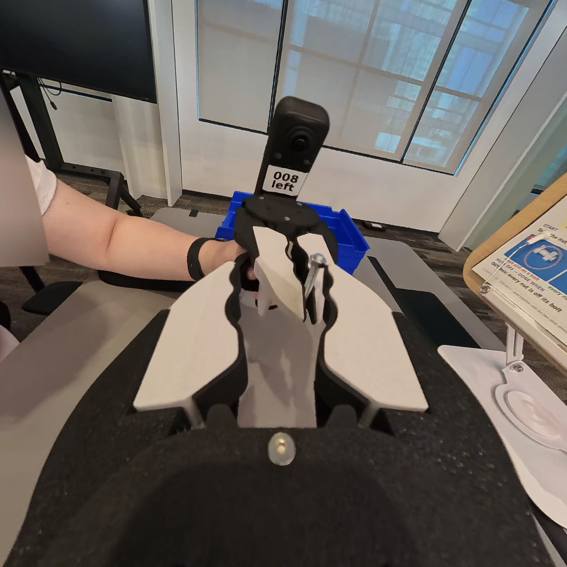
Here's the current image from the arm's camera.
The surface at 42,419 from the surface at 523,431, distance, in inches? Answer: The distance is about 21.7 inches.
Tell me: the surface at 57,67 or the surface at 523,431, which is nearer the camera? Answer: It looks like the surface at 523,431 is nearer.
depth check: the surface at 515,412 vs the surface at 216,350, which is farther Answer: The surface at 515,412 is further.
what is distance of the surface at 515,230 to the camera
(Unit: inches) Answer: Maybe 12.8 inches.
